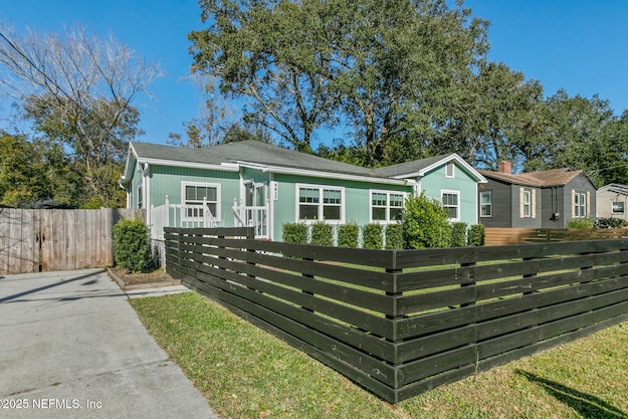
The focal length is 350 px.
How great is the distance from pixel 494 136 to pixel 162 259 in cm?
2887

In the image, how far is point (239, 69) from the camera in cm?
2287

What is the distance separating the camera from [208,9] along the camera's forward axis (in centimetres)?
2314

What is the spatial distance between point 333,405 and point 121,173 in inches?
1050

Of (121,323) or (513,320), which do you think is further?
(121,323)

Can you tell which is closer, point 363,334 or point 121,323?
point 363,334

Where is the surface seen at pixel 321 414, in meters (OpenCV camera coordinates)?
(0.05, 1.44, 2.47)

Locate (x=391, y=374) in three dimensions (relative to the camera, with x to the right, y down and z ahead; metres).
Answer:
(0.55, 1.18, 2.50)

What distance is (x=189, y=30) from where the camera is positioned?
78.6 feet

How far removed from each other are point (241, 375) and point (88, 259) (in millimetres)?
8646

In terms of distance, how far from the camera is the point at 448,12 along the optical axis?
27860 millimetres

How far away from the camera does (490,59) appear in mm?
28062

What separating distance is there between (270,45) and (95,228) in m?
16.7

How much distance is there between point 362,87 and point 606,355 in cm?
2142

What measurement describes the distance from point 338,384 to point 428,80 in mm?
22363

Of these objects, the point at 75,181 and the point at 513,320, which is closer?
the point at 513,320

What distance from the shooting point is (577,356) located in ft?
11.4

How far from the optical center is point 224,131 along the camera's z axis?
98.3ft

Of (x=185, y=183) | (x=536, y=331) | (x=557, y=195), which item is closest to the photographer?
(x=536, y=331)

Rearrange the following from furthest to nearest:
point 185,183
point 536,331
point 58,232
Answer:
point 185,183 > point 58,232 > point 536,331

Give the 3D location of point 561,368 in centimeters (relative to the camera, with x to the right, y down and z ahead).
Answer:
(224, 144, 317)

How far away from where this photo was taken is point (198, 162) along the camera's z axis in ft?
36.7

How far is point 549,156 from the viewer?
3176 centimetres
